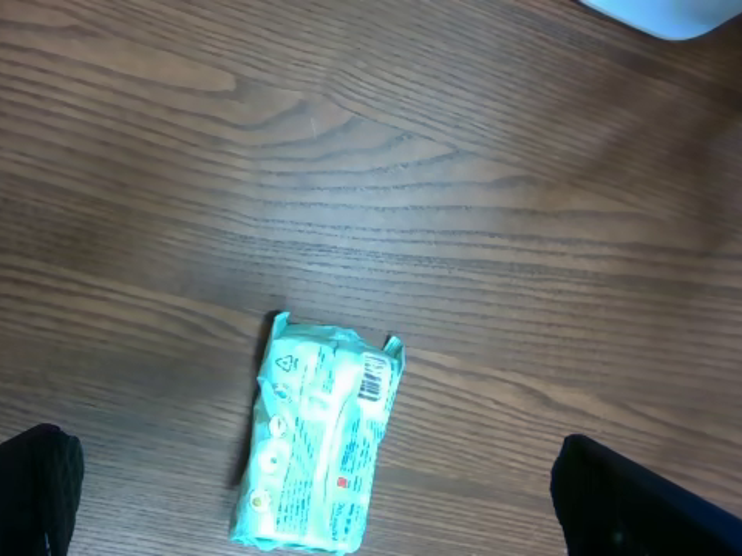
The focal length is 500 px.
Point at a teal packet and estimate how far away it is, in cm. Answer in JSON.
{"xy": [330, 377], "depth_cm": 26.8}
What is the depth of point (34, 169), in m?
0.257
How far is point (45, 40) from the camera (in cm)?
25.4
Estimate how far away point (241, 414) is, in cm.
28.5
